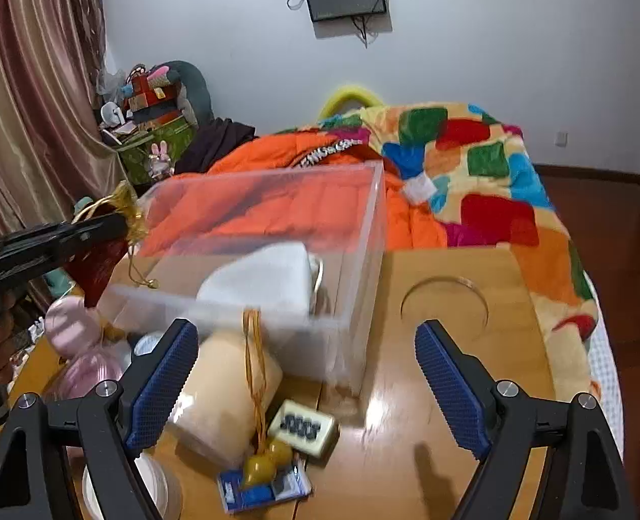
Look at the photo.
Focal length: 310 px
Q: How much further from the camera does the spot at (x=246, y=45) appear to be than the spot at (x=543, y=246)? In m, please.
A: 1.03 meters.
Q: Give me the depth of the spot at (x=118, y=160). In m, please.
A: 1.58 meters.
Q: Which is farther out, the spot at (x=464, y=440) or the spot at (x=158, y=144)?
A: The spot at (x=158, y=144).
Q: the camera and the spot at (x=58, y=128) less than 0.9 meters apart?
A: No.
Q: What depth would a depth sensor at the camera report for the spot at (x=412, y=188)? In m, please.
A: 0.43 meters.
